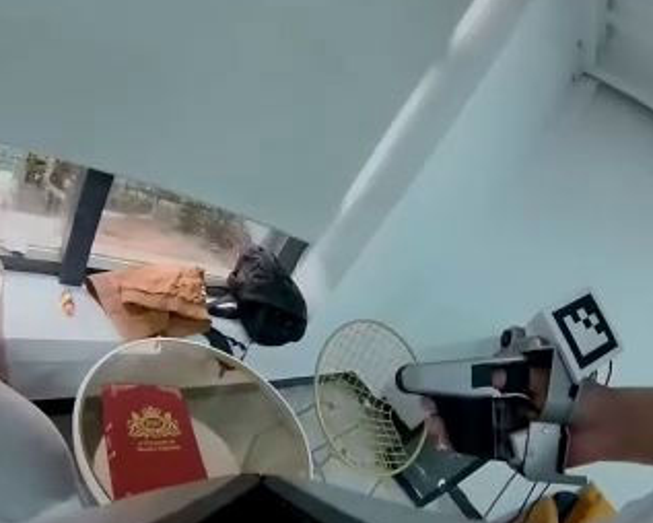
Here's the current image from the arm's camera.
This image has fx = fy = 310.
Q1. Using depth, how far is the book at pixel (147, 439) from the spot at pixel (468, 196)? Answer in inches. Just the number.
A1. 73.6

Q2. How far does the camera sit from the spot at pixel (85, 190)? Answer in inches. Just the number.
A2. 27.3

Q3. quick q: the spot at pixel (97, 293) under 14 in from the cam? Return a boolean.
A3. False

Q4. Which is closer to where the photo was taken from, the spot at pixel (456, 394) or the book at pixel (147, 439)?
A4. spot at pixel (456, 394)

